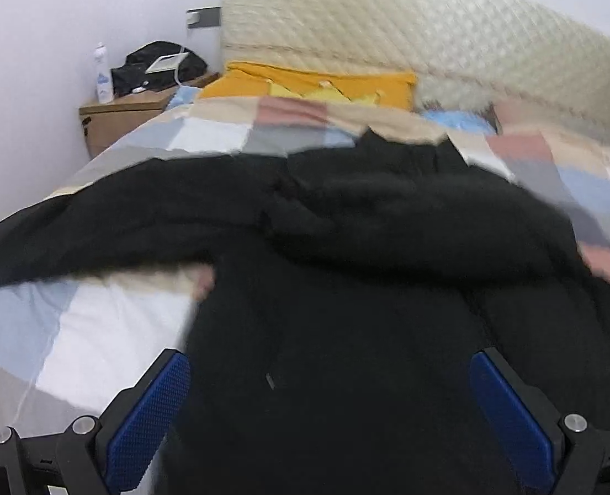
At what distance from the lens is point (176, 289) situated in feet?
1.24

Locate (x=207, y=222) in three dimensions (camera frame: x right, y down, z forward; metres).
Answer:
(-0.122, -0.031, 0.413)

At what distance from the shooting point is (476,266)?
318 millimetres

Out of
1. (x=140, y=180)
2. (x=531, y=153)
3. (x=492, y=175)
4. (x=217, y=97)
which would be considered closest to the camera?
(x=140, y=180)

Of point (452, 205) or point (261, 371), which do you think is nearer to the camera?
point (261, 371)

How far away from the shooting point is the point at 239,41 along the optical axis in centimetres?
101.7

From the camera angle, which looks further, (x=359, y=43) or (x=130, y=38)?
(x=130, y=38)

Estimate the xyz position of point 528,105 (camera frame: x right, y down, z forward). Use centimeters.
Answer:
(73.3, -48.4, 88.1)

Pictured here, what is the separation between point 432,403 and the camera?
23.3 centimetres

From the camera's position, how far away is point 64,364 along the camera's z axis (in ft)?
0.94

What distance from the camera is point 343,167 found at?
1.718ft

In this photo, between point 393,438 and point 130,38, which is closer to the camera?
point 393,438

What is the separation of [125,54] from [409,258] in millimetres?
1426

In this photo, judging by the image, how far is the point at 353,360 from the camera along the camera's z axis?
273 millimetres

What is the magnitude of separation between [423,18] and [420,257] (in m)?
0.94

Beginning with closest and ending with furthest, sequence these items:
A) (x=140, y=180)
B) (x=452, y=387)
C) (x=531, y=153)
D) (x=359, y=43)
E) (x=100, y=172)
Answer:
(x=452, y=387) → (x=140, y=180) → (x=100, y=172) → (x=531, y=153) → (x=359, y=43)

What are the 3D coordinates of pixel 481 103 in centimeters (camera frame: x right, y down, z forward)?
(58.0, -48.8, 95.2)

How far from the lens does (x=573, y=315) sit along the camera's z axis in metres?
0.30

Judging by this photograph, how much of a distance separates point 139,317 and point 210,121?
58.0 cm

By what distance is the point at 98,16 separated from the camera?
2.863ft

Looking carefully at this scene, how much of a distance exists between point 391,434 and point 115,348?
286 millimetres

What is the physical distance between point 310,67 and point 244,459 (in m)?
1.12

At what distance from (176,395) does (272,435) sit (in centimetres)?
14.1
